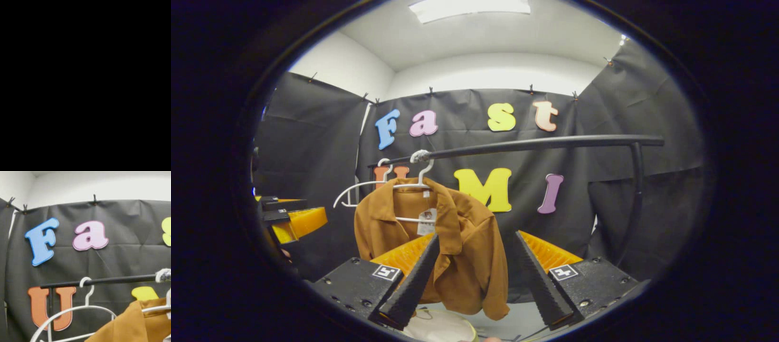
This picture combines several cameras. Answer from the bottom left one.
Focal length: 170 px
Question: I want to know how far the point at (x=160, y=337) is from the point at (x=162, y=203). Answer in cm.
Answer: 97 cm

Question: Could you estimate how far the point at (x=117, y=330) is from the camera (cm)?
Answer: 25 cm

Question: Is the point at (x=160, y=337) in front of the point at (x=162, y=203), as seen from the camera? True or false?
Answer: True

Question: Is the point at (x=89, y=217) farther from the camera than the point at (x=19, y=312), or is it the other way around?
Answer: The point at (x=89, y=217)

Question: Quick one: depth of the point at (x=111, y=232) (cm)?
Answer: 97 cm

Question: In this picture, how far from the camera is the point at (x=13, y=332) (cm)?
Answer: 87 cm

